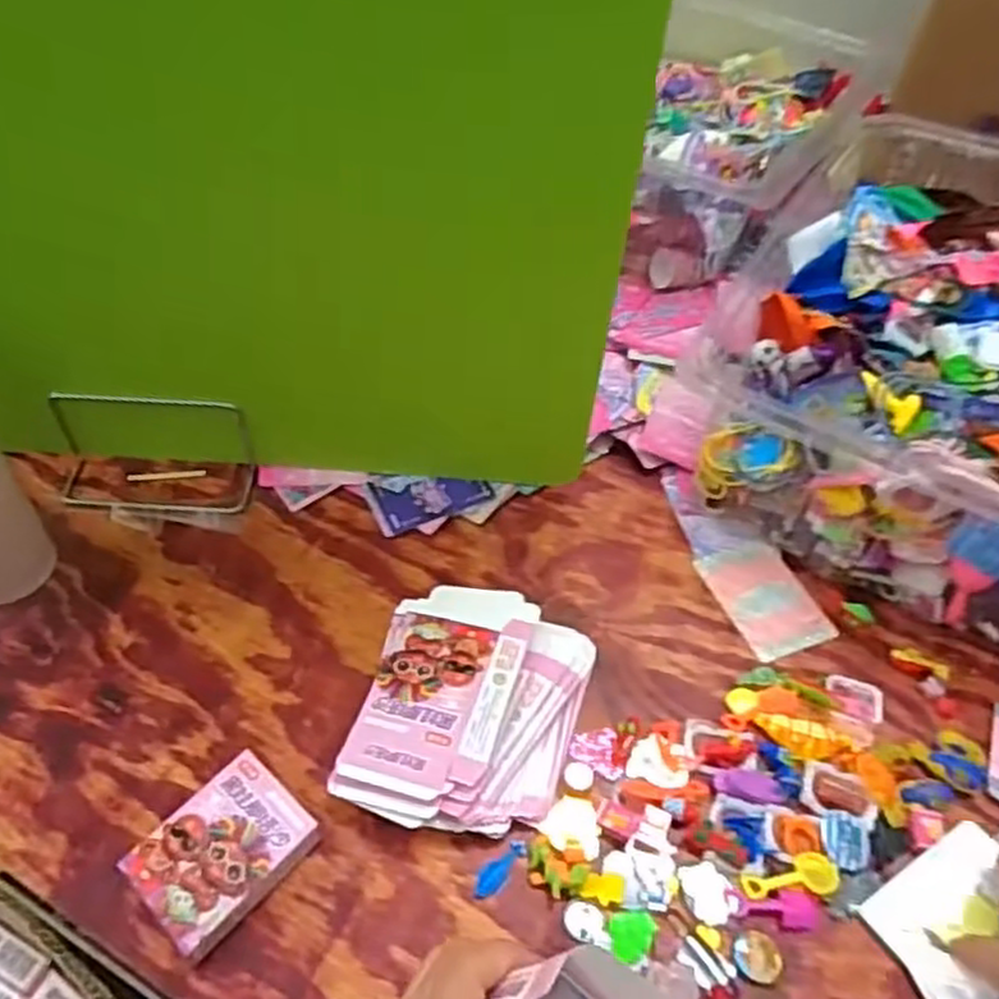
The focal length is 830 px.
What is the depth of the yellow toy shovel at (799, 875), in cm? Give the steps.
Edges: (739, 878), (840, 874)
Real size ≈ 5.5 cm
Size in pixels = √((840 - 739)² + (878 - 874)²) = 101 px
Distance from the camera = focal length · real size / size in pixels = 830 · 5.5 / 101 = 45.2 cm
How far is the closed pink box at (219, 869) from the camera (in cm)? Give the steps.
Edges: (154, 918), (290, 793)
Real size ≈ 10.5 cm
Size in pixels = √((290 - 154)² + (918 - 793)²) = 185 px
Distance from the camera = focal length · real size / size in pixels = 830 · 10.5 / 185 = 47.1 cm
